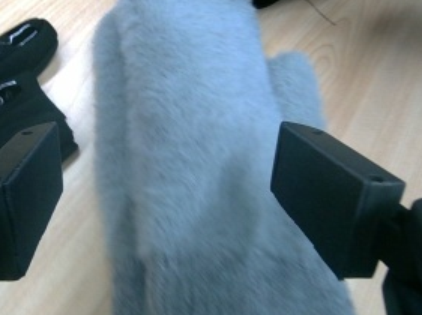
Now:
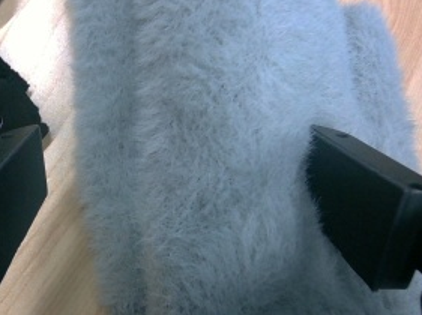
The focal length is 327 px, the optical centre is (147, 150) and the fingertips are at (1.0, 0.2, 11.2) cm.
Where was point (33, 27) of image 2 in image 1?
[70, 79]
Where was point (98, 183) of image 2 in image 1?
[107, 177]
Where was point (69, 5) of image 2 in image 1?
[95, 66]
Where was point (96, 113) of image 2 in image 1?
[108, 133]
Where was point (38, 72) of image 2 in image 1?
[72, 109]
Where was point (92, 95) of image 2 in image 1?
[106, 123]
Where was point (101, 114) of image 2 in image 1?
[111, 134]
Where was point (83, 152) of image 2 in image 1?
[99, 159]
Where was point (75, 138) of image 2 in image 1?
[95, 151]
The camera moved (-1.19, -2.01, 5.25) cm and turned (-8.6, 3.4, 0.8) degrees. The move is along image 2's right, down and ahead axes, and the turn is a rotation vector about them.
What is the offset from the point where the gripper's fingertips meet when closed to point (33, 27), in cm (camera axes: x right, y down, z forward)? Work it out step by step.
Same point in image 1: (70, 79)
Lens distortion: small
Corrected for the turn = (70, 79) rotated by (8.6, -3.4, -0.8) degrees = (44, 25)
Shift in x = 44 - 33 = 11 px
Pixels from centre = 44 - 147 = -103 px
Depth = (focal length * move right - pixels from centre * move ahead) / shift = (327 * (-1.19) - (-103) * 5.25) / 11 = (-389.13 - (-540.75)) / 11 = 151.62 / 11 = 13.8 cm
Right of the camera = (x - centre x) * depth / focal length = (33 - 147) * 13.8 / 327 = -4.8 cm
Down from the camera = (y - centre y) * depth / focal length = (27 - 150) * 13.8 / 327 = -5.2 cm
Offset = (right, down, depth) - fingertips = (-4.8, -5.2, 13.8) - (1.0, 0.2, 11.2) = (-5.8, -5.4, 2.6) cm
Between the fingers? no
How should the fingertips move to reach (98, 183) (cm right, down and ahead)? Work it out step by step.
Same point in image 1: (107, 177)
Lens distortion: small
Corrected for the turn = (107, 177) rotated by (8.6, -3.4, -0.8) degrees = (87, 129)
Shift in y = 129 - 183 = -54 px
Pixels from centre = 129 - 150 = -21 px
Depth = (focal length * move down - pixels from centre * move ahead) / shift = (327 * (-2.01) - (-21) * 5.25) / (-54) = (-657.27 - (-110.25)) / (-54) = -547.02 / (-54) = 10.1 cm
Right of the camera = (x - centre x) * depth / focal length = (98 - 147) * 10.1 / 327 = -1.5 cm
Down from the camera = (y - centre y) * depth / focal length = (183 - 150) * 10.1 / 327 = 1.0 cm
Offset = (right, down, depth) - fingertips = (-1.5, 1.0, 10.1) - (1.0, 0.2, 11.2) = (-2.5, 0.8, -1.1) cm
Between the fingers? maybe
